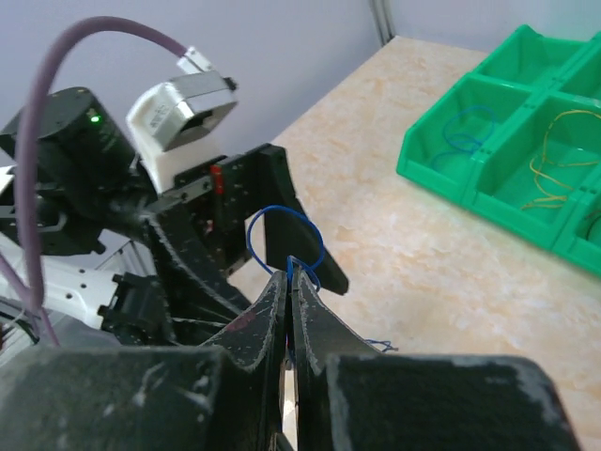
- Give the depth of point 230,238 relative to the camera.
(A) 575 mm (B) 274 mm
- B
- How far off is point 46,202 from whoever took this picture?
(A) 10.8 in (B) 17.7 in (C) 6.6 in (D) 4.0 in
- A
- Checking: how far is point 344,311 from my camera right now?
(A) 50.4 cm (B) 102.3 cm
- A
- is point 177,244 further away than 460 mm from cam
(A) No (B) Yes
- A
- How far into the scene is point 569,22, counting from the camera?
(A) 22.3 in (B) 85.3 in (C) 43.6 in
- A
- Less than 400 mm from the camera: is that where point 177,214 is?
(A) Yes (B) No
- A
